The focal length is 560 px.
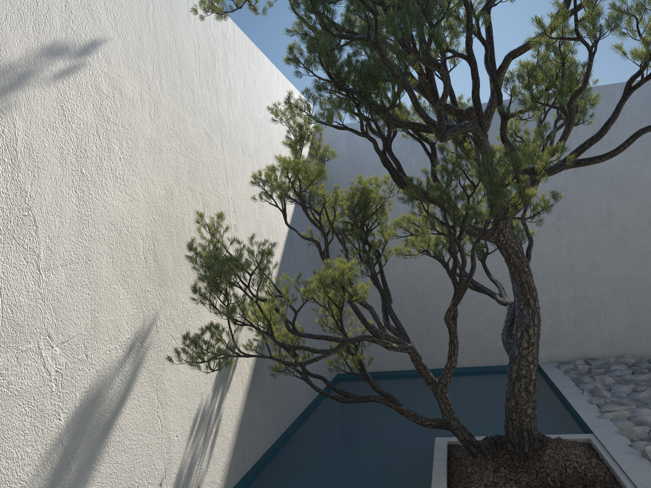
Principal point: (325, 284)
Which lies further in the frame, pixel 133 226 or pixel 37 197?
pixel 133 226

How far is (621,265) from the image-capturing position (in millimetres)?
5650

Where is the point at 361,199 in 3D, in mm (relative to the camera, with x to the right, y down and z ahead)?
(239, -571, 3748)

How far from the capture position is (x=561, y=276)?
19.0ft

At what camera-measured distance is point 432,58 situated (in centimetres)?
206

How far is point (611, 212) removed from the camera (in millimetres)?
5639

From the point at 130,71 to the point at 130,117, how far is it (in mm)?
221

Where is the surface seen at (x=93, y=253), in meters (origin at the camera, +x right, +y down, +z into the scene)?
(-0.90, -0.12, 2.17)

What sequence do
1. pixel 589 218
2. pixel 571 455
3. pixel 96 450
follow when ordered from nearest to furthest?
pixel 96 450 → pixel 571 455 → pixel 589 218

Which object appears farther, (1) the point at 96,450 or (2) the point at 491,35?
(2) the point at 491,35

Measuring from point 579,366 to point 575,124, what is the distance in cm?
262

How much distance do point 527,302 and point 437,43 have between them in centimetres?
160

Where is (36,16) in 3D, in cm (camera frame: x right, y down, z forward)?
(-101, -94, 197)

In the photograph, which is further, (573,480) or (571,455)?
(571,455)

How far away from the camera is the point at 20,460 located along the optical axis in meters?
1.73

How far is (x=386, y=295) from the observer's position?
3493 mm

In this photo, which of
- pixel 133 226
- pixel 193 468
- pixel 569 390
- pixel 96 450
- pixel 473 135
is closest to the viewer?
pixel 96 450

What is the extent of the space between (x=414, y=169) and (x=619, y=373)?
281 cm

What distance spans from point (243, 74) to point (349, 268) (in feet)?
7.08

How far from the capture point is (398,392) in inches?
212

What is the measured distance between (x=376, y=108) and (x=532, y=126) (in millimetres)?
3883

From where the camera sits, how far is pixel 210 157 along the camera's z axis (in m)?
3.36

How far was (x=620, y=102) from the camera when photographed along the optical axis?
7.50ft
